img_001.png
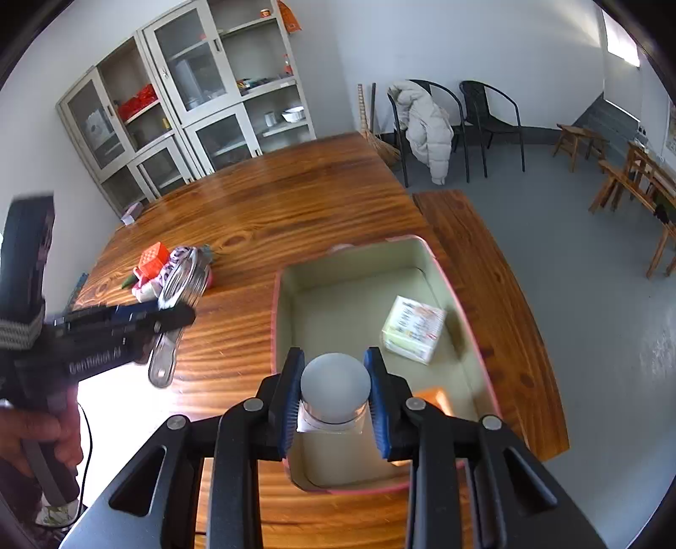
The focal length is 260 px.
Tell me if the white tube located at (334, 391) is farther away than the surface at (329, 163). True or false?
false
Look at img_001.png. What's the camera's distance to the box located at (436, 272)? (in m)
0.266 m
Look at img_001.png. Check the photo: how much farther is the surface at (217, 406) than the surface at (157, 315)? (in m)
0.122 m
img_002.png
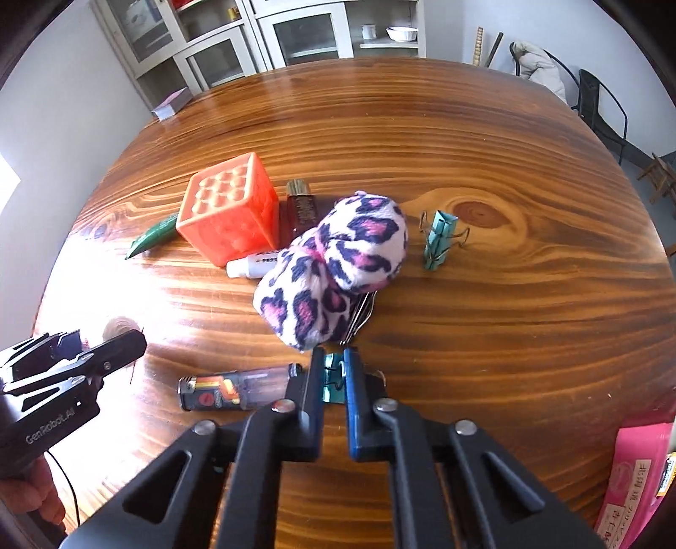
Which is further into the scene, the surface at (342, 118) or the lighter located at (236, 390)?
the surface at (342, 118)
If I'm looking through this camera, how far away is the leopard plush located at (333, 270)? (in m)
0.115 m
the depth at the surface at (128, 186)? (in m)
0.285 m
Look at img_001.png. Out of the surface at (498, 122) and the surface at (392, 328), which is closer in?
the surface at (392, 328)
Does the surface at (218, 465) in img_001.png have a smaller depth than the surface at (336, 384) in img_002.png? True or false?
true
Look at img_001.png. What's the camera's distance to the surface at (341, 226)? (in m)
0.419 m
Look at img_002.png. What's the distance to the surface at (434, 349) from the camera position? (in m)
0.132 m
